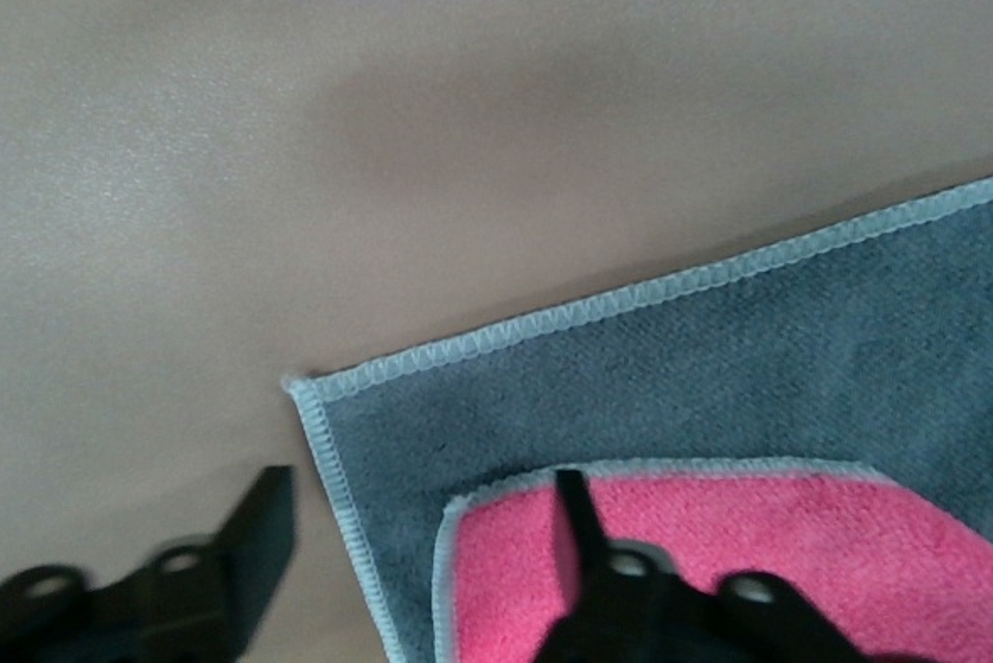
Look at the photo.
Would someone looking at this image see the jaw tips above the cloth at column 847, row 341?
no

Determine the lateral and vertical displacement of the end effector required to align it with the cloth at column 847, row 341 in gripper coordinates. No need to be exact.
right: 11 cm, up: 4 cm

